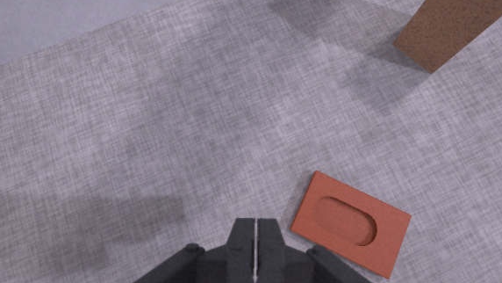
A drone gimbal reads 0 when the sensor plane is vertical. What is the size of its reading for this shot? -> 78 deg
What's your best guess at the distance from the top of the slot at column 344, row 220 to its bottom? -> 5 millimetres
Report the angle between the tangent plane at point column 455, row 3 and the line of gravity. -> 0 deg
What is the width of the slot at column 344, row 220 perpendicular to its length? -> 20 millimetres
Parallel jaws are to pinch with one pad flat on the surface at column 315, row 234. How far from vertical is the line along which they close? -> 0 deg
